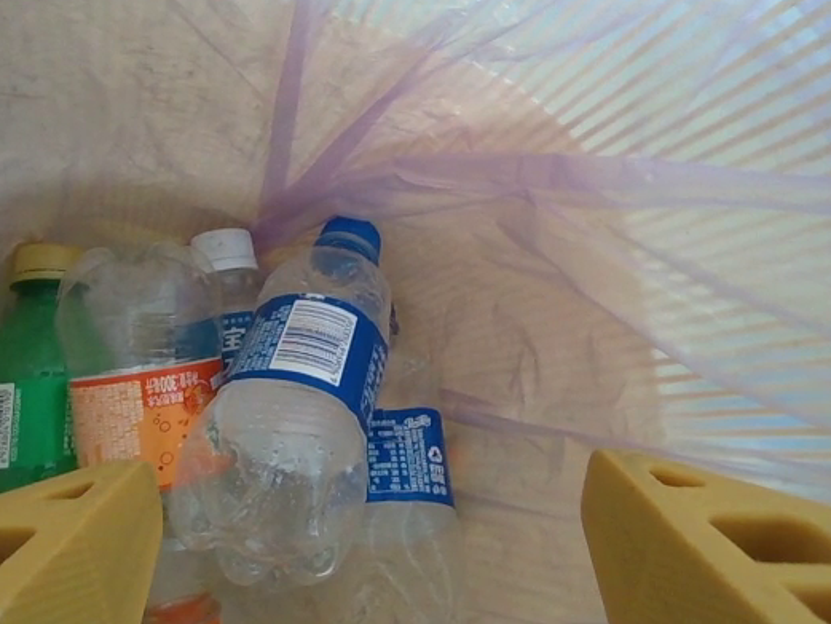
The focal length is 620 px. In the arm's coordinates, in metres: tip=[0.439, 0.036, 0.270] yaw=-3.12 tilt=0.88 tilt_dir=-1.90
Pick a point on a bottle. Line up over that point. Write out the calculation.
Bottle: at (273, 495)
Spot straight below the gripper: (222, 479)
Offset right in the picture: about 0.014 m
Offset up in the picture: about -0.004 m
Picture right, in the arm's axes = (cos(yaw), sin(yaw)) = (cos(-3.12), sin(-3.12)) = (-1.000, -0.022)
Picture up, in the arm's axes = (-sin(yaw), cos(yaw)) = (0.022, -1.000)
Move = offset right * picture right + offset up * picture up = 0.014 * (-1.000, -0.022) + (-0.004) * (0.022, -1.000) = (-0.014, 0.004) m
Target = tip + move = (0.439, 0.036) + (-0.014, 0.004) = (0.425, 0.040) m
Distance to move = sqrt((-0.014)^2 + 0.004^2) = 0.015 m
Lined up before moving (within 0.02 m)? 0.015 < 0.02, so yes
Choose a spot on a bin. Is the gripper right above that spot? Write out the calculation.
Bin: at (587, 88)
Spot straight below the gripper: (222, 479)
Offset right in the picture: about 0.085 m
Offset up in the picture: about 0.112 m
Picture right, in the arm's axes = (cos(yaw), sin(yaw)) = (cos(-3.12), sin(-3.12)) = (-1.000, -0.022)
Picture up, in the arm's axes = (-sin(yaw), cos(yaw)) = (0.022, -1.000)
Move = offset right * picture right + offset up * picture up = 0.085 * (-1.000, -0.022) + 0.112 * (0.022, -1.000) = (-0.083, -0.114) m
Target = tip + move = (0.439, 0.036) + (-0.083, -0.114) = (0.356, -0.078) m
Distance to move = sqrt((-0.083)^2 + (-0.114)^2) = 0.141 m
Lined up (within 0.02 m)? 0.141 >= 0.02, so no
